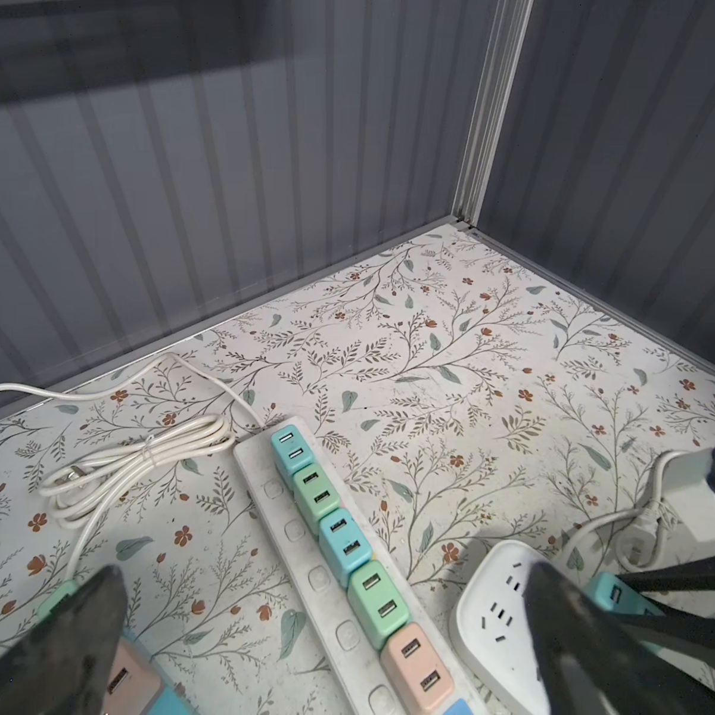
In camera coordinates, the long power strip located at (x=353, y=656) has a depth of 28.8 cm.
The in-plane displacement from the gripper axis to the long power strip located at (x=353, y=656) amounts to 2.2 cm to the right and 22.1 cm down.
